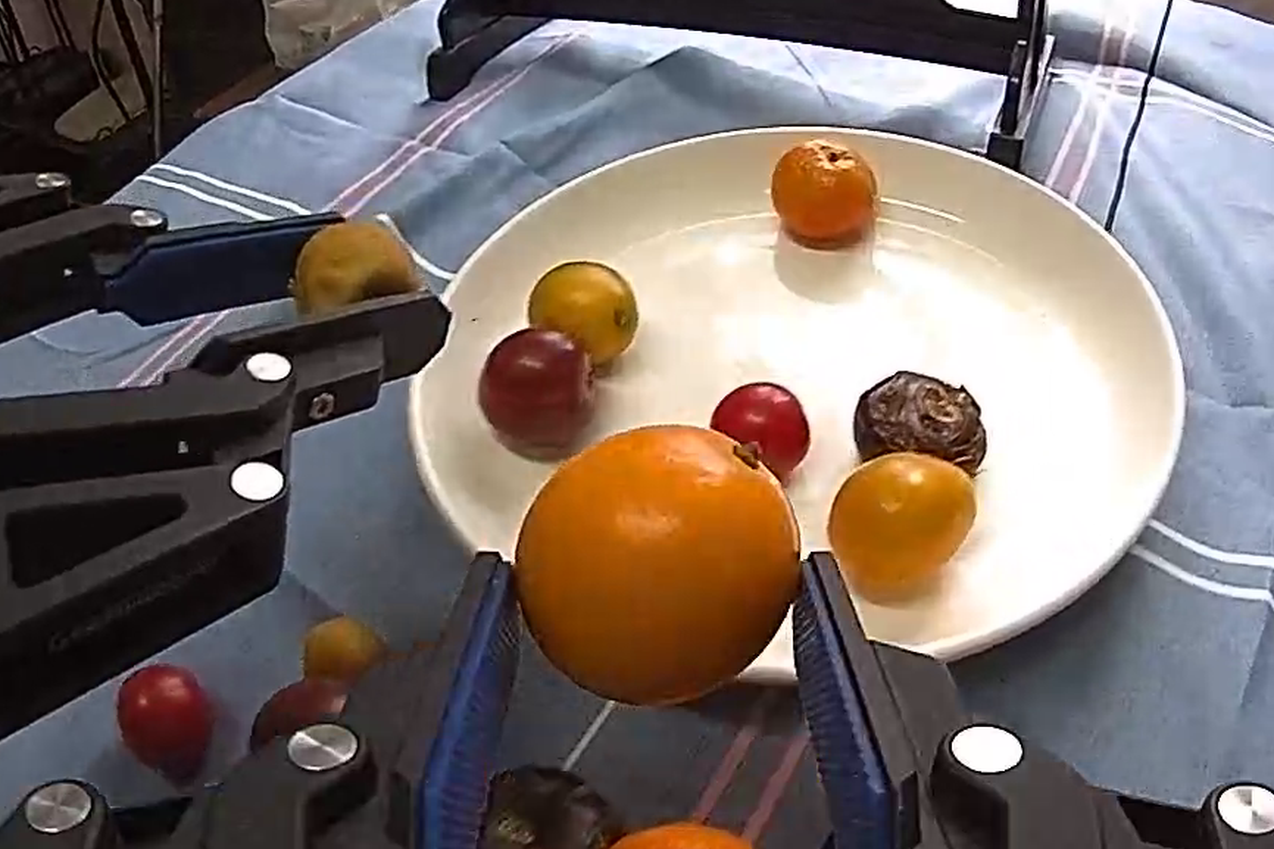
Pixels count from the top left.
Ranking the objects by how close they appear to the image's bottom edge, closest first, does the yellow fruit at <581, 299> rank above the orange fruit at <655, 558>?
No
Someone says the yellow fruit at <581, 299> is farther from the camera than the orange fruit at <655, 558>. Are they right?
Yes
Which direction should the orange fruit at <655, 558> be pushed, toward the camera or away from the camera, so it ends up the same distance from the lens as the yellow fruit at <581, 299>?
Away from the camera
